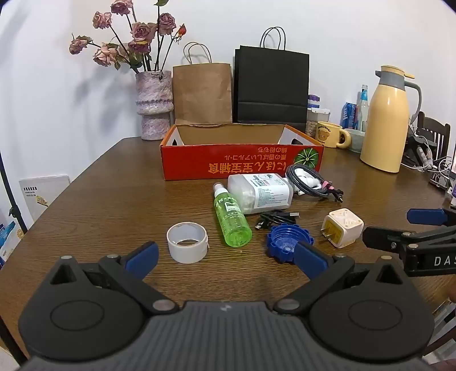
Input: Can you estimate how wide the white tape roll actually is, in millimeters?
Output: The white tape roll is roughly 42 mm across.
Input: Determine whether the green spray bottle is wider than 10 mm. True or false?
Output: True
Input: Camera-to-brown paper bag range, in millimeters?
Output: Along the camera's viewing axis, the brown paper bag is 668 mm out.
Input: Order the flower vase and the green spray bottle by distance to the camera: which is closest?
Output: Of the flower vase and the green spray bottle, the one in front from the camera's view is the green spray bottle.
